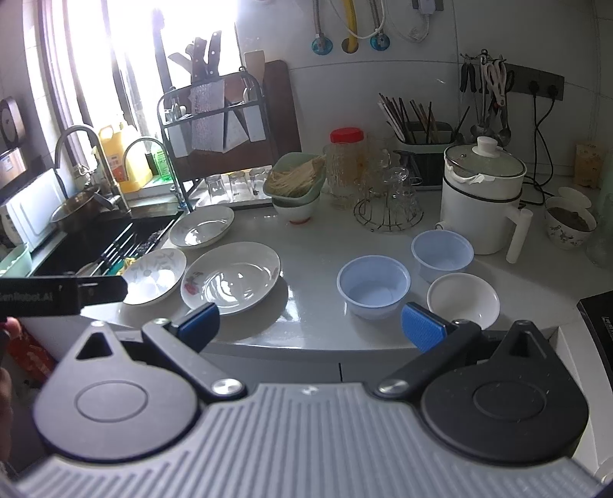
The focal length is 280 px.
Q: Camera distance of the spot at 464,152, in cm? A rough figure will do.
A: about 47 cm
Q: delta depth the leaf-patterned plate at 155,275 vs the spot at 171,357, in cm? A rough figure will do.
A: about 54 cm
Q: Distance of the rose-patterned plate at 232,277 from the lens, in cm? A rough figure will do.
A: about 56 cm
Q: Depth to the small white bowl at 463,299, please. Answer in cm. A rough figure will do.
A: about 42 cm
